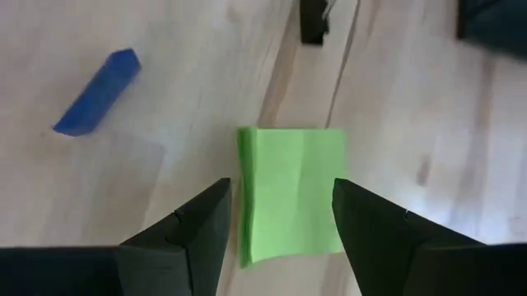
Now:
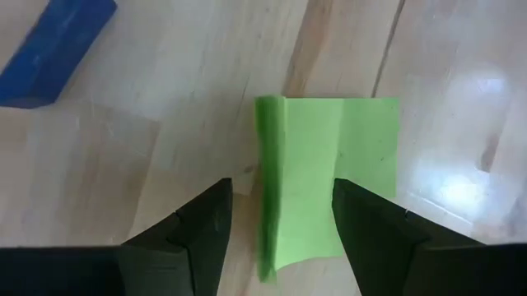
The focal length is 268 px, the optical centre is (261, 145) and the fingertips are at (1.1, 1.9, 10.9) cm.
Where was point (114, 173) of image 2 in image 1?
[130, 184]
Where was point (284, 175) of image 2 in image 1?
[259, 186]
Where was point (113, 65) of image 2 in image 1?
[136, 105]
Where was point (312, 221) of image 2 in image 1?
[281, 223]
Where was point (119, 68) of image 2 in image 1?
[140, 108]
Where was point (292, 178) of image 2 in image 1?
[265, 190]
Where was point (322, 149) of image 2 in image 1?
[288, 166]
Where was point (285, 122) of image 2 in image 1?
[258, 147]
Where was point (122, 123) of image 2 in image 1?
[140, 147]
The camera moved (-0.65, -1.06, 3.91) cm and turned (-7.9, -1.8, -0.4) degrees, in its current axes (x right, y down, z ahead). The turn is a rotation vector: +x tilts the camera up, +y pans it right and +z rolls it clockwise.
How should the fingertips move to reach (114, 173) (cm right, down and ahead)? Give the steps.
In image 1: (130, 184)
Lens distortion: small
With the camera's turn undone = (130, 184) rotated by (7.9, 1.8, 0.4) degrees = (141, 146)
Shift in x = 141 - 114 = 27 px
Pixels from centre = 141 - 261 = -120 px
Depth = (focal length * move right - pixels from centre * move ahead) / shift = (268 * (-0.65) - (-120) * 3.91) / 27 = (-174.2 - (-469.2)) / 27 = 295 / 27 = 10.9 cm
Right of the camera = (x - centre x) * depth / focal length = (114 - 261) * 10.9 / 268 = -6.0 cm
Down from the camera = (y - centre y) * depth / focal length = (173 - 145) * 10.9 / 268 = 1.1 cm
From the fingertips = (right, down, depth) - fingertips = (-6.0, 1.1, 10.9) - (1.1, 1.9, 10.9) = (-7.1, -0.8, 0.0) cm
Between the fingers? no
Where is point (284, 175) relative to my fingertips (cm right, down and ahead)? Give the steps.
In image 1: (259, 186)
Lens distortion: small
With the camera's turn undone = (259, 186) rotated by (7.9, 1.8, 0.4) degrees = (267, 149)
Shift in y = 149 - 175 = -26 px
Pixels from centre = 149 - 145 = 4 px
Depth = (focal length * move down - pixels from centre * move ahead) / shift = (268 * (-1.06) - 4 * 3.91) / (-26) = (-284.08 - 15.64) / (-26) = -299.72 / (-26) = 11.5 cm
Right of the camera = (x - centre x) * depth / focal length = (284 - 261) * 11.5 / 268 = 1.0 cm
Down from the camera = (y - centre y) * depth / focal length = (175 - 145) * 11.5 / 268 = 1.3 cm
From the fingertips = (right, down, depth) - fingertips = (1.0, 1.3, 11.5) - (1.1, 1.9, 10.9) = (-0.1, -0.6, 0.6) cm
Between the fingers? maybe
